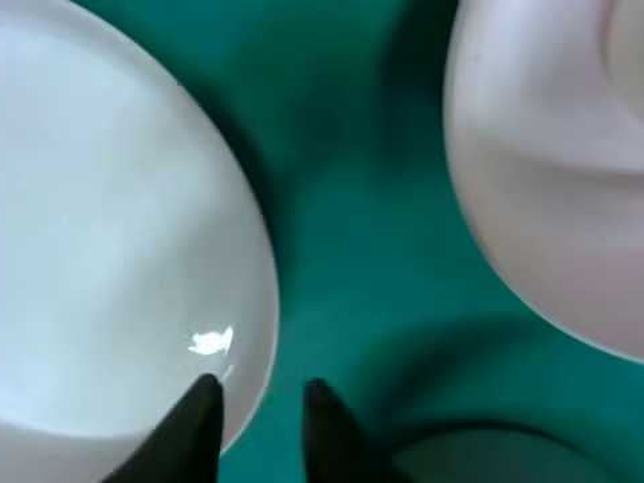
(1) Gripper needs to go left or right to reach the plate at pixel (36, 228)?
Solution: left
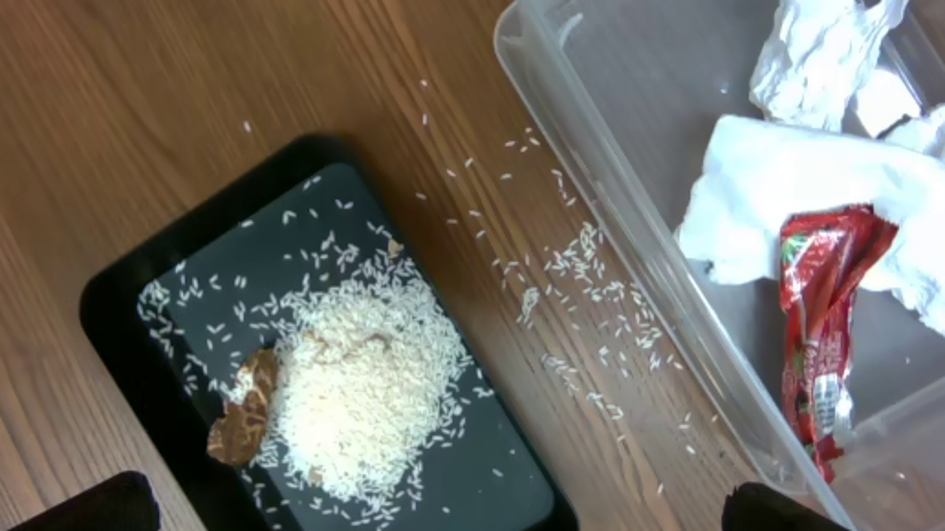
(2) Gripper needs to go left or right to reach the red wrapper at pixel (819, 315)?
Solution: right
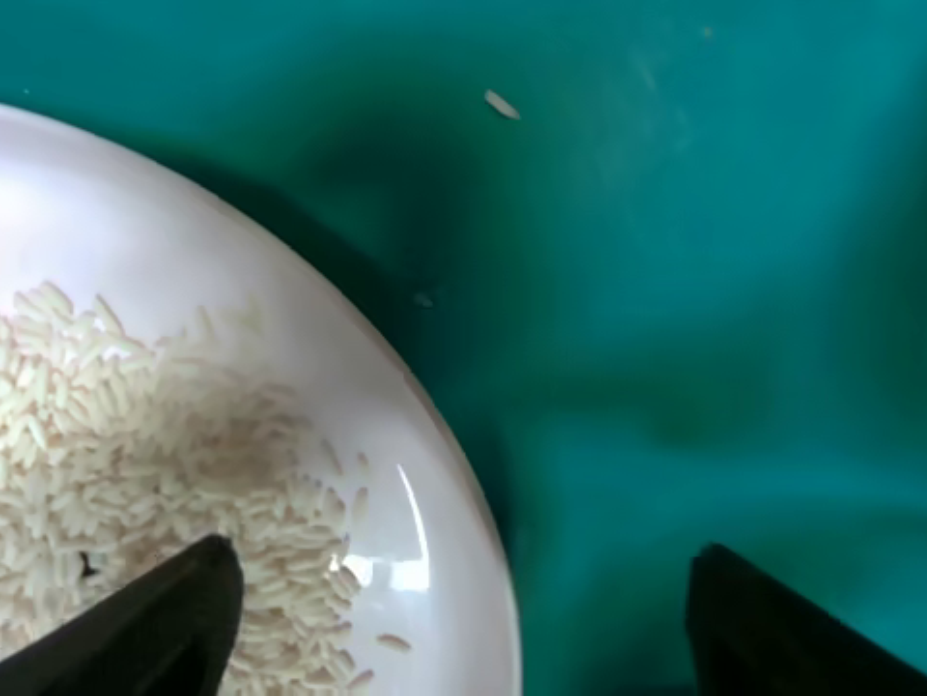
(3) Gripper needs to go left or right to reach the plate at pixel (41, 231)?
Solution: left
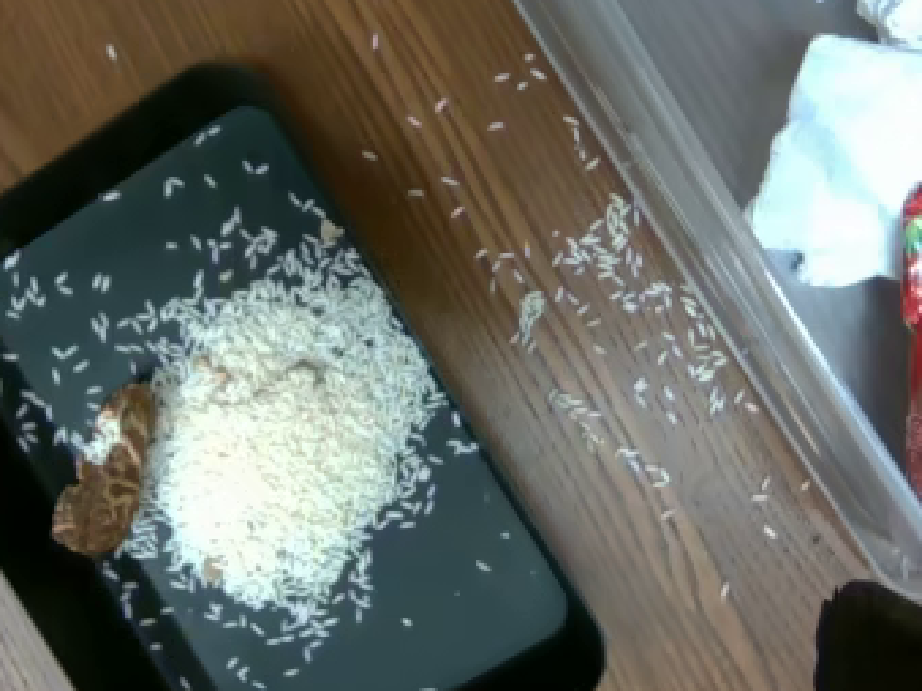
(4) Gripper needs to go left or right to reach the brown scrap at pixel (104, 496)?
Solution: left
